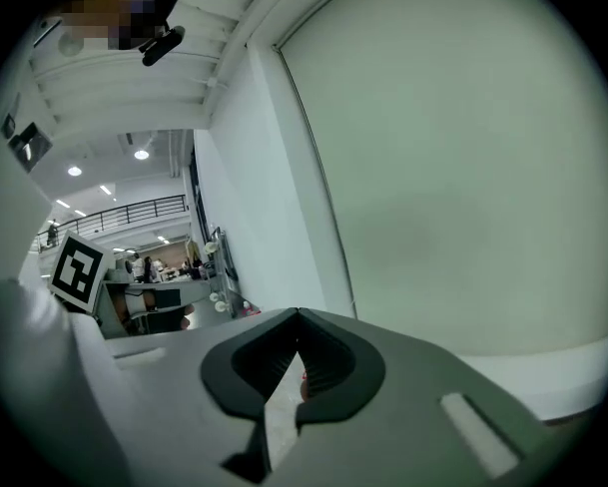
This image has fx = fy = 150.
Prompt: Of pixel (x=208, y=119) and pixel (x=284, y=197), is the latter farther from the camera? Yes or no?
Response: No.

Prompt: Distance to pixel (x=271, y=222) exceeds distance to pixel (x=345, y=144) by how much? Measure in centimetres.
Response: 21.8 centimeters, approximately.

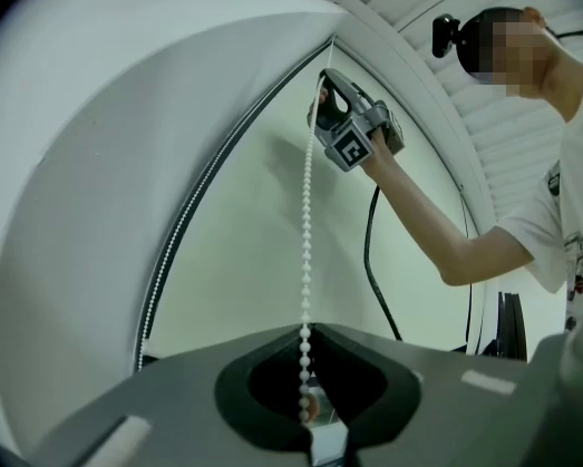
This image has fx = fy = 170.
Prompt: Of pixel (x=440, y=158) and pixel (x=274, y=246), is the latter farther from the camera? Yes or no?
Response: No.

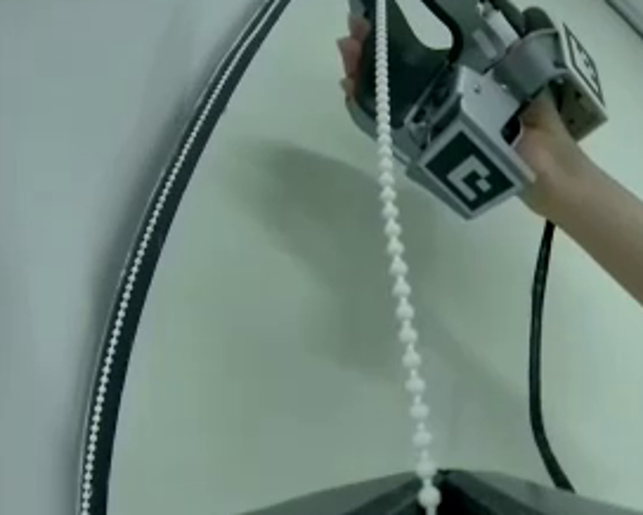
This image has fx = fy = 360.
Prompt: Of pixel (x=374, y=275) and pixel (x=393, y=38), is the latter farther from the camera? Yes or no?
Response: No.

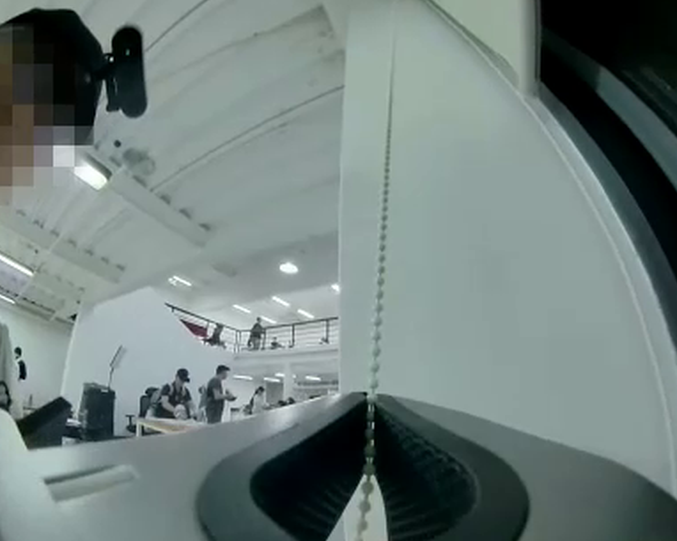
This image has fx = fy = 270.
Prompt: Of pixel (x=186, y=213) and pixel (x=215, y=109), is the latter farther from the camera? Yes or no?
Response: No.

